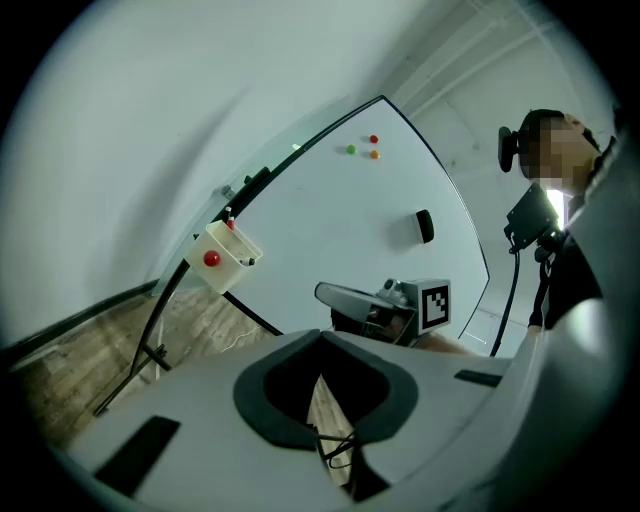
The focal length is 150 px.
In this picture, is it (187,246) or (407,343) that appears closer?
(407,343)

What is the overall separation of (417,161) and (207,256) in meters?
0.71

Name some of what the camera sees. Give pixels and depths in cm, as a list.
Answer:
- black eraser (425,227): 43.6 cm
- whiteboard (340,215): 40.9 cm

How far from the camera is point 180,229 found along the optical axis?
0.76m

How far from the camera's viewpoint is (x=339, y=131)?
1.273 ft

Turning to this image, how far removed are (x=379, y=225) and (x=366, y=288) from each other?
0.646 feet

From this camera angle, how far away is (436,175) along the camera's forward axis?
477 mm

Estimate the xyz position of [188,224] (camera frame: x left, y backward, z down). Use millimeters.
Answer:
(851, -807, -201)

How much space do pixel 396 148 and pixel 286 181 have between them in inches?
16.03

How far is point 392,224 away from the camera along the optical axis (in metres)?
0.45

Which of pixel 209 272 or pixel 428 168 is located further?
pixel 428 168

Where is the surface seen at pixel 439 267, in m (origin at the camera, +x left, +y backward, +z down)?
(-0.487, -0.507, 0.051)

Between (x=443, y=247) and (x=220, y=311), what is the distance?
1774 mm

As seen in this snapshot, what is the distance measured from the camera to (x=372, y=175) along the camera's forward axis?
420mm

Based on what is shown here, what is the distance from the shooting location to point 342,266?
1.383ft

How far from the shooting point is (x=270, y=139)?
874 millimetres

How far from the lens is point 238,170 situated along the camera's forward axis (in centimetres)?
87.8

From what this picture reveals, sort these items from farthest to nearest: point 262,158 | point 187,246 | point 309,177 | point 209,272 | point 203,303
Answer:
1. point 203,303
2. point 262,158
3. point 187,246
4. point 309,177
5. point 209,272
